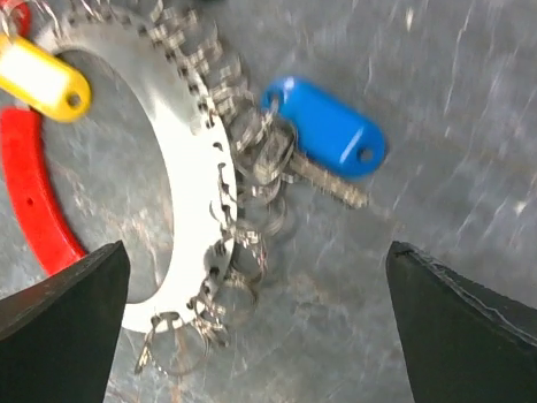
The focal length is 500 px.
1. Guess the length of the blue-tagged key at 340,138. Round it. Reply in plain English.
My estimate is 5 cm.
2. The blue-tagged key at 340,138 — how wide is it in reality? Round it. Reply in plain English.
Maybe 2 cm.
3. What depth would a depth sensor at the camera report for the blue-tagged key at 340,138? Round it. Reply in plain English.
About 18 cm.
